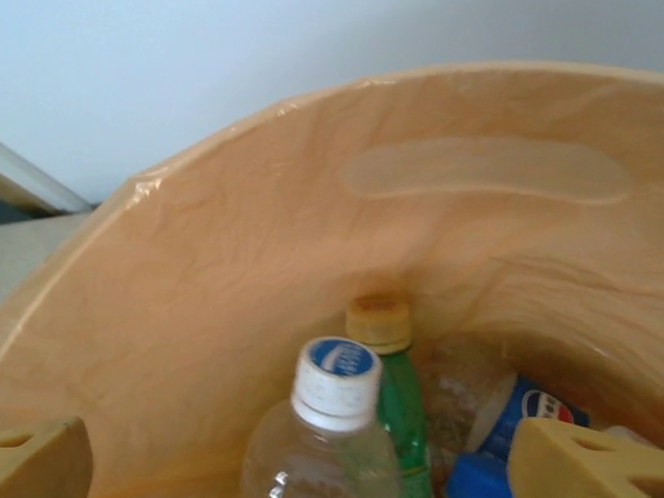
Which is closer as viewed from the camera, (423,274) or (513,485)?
(513,485)

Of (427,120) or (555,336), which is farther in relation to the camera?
(555,336)

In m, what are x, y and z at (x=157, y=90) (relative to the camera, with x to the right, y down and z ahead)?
(-0.160, -0.145, 0.458)

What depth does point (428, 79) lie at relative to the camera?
0.452ft

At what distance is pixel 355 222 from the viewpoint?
0.662ft

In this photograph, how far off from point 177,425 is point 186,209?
0.352 ft

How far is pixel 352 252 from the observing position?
0.22 metres

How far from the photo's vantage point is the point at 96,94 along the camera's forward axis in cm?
47.1

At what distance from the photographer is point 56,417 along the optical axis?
0.17 metres

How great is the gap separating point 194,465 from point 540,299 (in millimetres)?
175

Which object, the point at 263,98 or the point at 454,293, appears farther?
the point at 263,98

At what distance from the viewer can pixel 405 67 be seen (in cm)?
40.2

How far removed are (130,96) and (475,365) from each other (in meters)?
0.39

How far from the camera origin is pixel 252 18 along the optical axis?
1.228 ft

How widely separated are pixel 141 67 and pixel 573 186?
1.275 feet

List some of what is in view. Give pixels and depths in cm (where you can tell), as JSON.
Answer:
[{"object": "clear bottle", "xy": [321, 483]}, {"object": "orange-lined bin", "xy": [212, 289], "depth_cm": 20.2}]

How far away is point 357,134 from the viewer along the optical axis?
0.525 ft

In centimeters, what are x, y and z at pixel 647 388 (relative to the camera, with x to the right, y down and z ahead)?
(14.4, 6.4, 23.9)
